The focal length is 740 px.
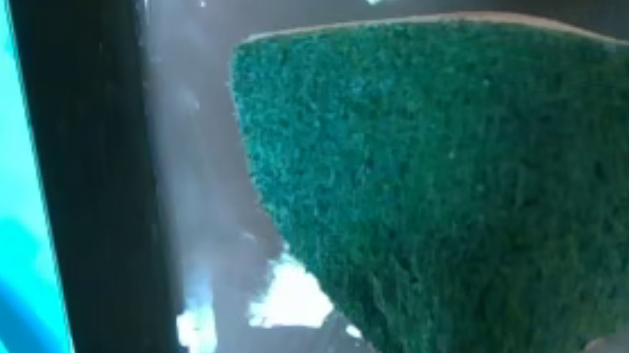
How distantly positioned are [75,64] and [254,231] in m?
0.065

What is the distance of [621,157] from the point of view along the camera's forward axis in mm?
71

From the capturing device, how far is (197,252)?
22.3cm

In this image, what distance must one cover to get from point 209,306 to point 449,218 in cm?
16.8

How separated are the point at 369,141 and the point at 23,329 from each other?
202 mm

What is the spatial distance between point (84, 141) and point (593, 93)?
0.478 feet

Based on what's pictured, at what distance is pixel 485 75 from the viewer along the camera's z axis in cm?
7.3

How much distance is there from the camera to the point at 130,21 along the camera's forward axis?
198 mm

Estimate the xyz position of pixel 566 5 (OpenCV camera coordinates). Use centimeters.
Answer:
(6.0, -4.1, 16.6)

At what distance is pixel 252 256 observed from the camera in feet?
0.719

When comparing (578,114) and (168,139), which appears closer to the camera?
(578,114)

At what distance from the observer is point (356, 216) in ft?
0.250

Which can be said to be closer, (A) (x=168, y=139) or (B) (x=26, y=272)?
(A) (x=168, y=139)

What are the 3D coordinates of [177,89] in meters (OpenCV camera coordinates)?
(-0.035, -0.024, 0.205)

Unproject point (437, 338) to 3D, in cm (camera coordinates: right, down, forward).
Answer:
(1.2, 1.5, 7.0)

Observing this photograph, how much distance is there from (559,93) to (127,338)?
171 mm

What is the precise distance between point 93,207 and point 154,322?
45mm

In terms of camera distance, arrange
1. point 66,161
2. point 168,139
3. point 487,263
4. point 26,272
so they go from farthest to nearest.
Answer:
point 26,272, point 168,139, point 66,161, point 487,263

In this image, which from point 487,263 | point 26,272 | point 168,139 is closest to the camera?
point 487,263

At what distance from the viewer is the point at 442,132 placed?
0.072 m

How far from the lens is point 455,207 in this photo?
71 millimetres

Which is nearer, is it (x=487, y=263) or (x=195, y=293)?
(x=487, y=263)

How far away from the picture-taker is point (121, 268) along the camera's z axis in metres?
0.210
